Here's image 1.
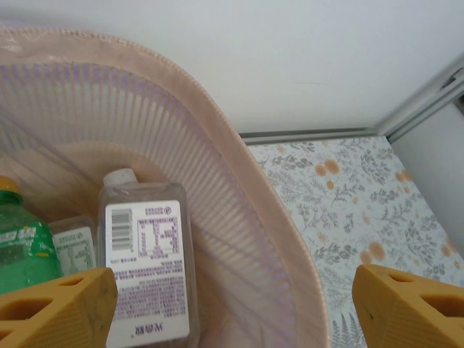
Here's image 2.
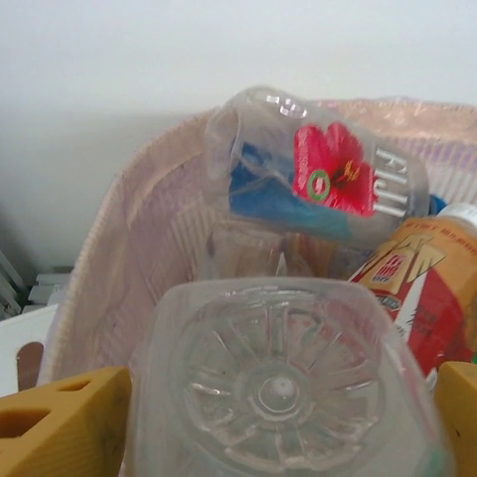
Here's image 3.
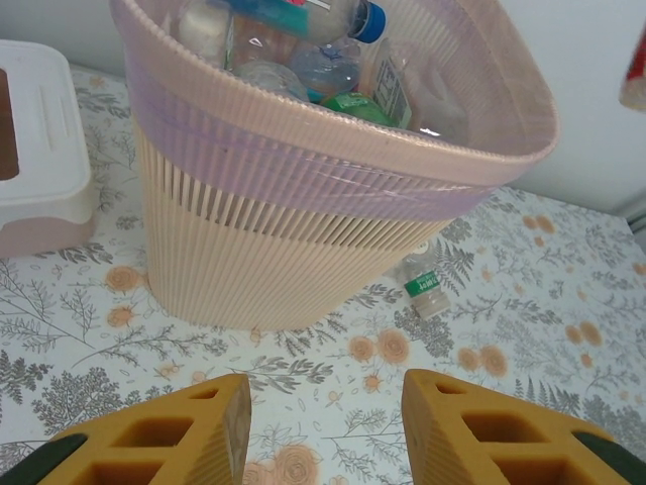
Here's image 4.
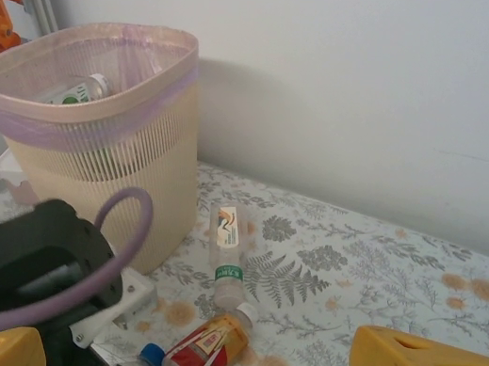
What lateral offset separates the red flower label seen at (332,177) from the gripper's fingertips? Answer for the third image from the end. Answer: Right 2.3 centimeters.
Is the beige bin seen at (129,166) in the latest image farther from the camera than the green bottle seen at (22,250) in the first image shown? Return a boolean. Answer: True
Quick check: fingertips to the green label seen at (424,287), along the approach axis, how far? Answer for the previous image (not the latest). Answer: About 33.8 centimeters.
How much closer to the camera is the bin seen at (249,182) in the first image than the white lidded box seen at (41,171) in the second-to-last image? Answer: 13.0 centimeters.
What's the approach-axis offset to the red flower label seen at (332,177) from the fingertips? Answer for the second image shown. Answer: About 10.5 centimeters.
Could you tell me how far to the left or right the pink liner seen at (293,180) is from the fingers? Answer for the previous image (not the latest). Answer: Left 1.5 centimeters.
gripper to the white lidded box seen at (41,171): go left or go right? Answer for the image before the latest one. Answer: Left.
